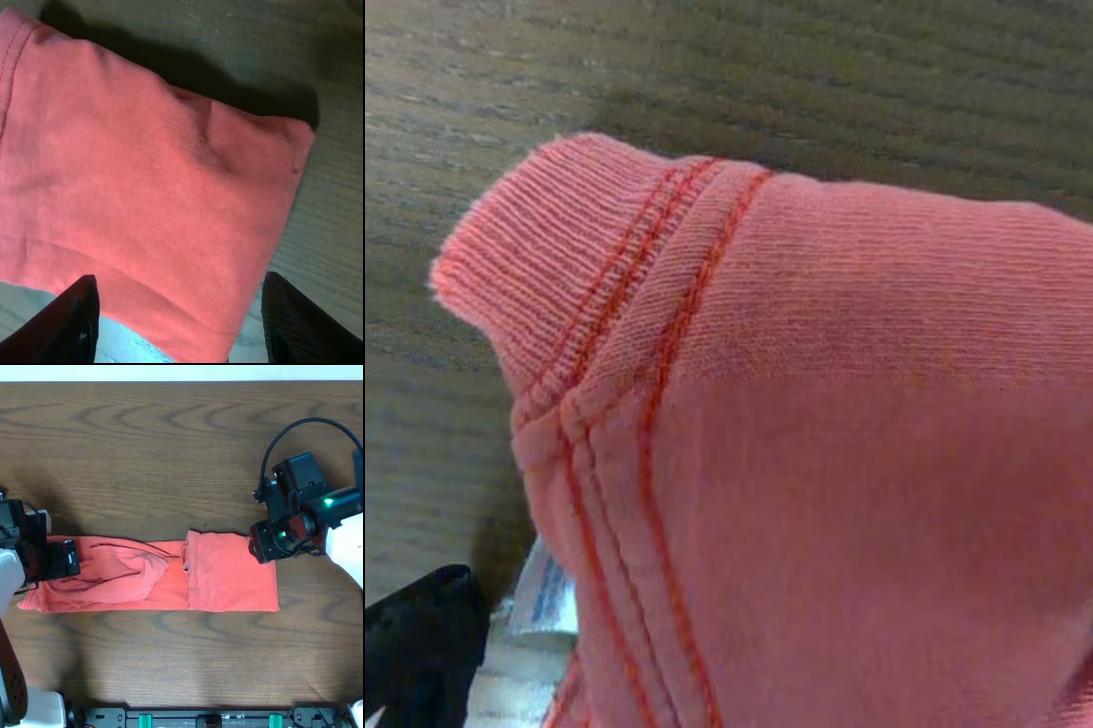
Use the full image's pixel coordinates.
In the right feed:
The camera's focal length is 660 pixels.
Along the viewing direction, how far away is pixel [913, 547] in centimeters? -> 9.2 centimetres
How far away does the white label at [540, 596] sit from the point where this was shot in centimeters? -> 9.8 centimetres
Depth reading at the ribbed collar at [580, 256] in centimeters? -> 8.6 centimetres
camera to pixel [992, 70] distance pls
Answer in centimeters. -> 8.8 centimetres
For this image, determine the depth of pixel [1084, 116]. Answer in centimeters. -> 8.9 centimetres
